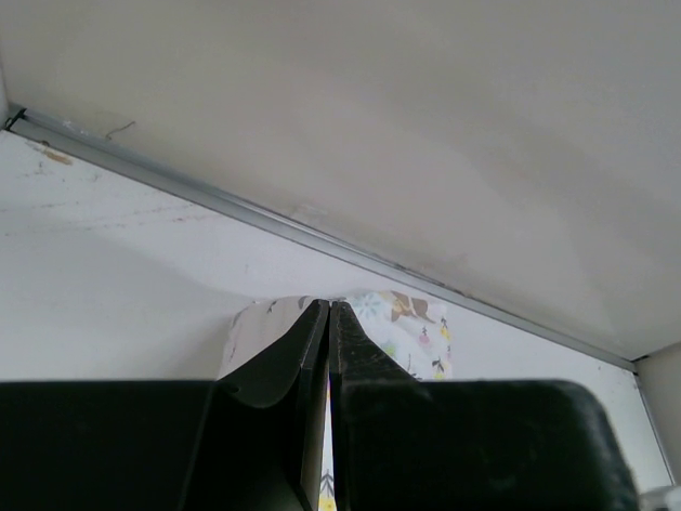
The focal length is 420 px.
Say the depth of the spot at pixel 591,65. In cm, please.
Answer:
~41.3 cm
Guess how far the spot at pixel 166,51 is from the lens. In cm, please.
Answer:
~42.8 cm
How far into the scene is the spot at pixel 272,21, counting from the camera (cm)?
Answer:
~39.9 cm
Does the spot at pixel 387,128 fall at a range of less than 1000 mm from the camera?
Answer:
yes
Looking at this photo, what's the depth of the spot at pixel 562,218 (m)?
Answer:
~0.577 m
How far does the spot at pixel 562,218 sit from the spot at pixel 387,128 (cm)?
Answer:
~28.5 cm
